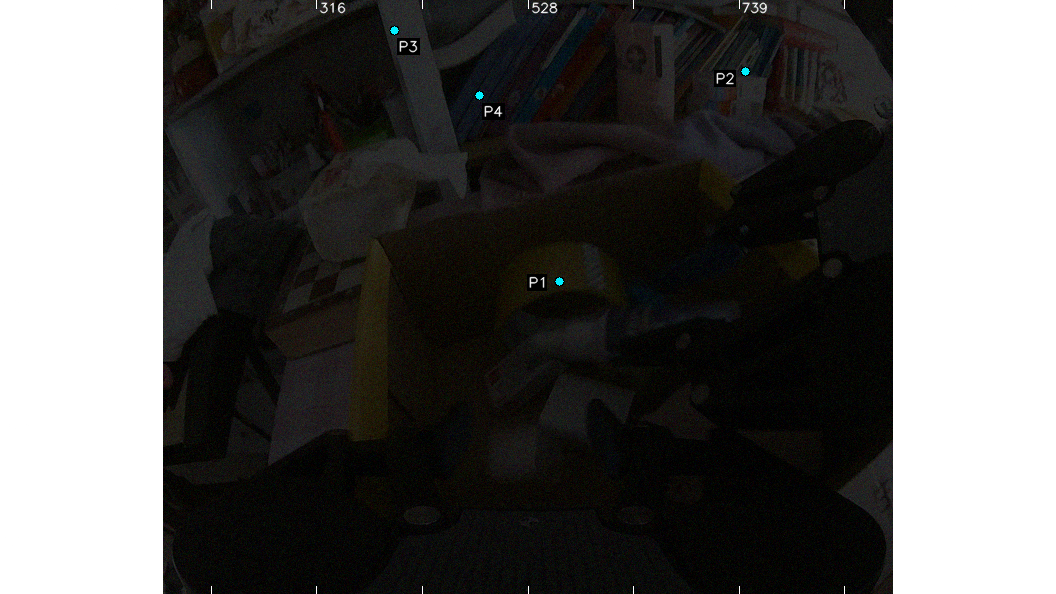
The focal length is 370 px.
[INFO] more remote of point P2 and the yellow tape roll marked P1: point P2
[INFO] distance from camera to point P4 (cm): 46.4
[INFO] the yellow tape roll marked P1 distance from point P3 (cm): 34.9
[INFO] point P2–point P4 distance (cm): 47.9
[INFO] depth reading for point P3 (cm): 30.7
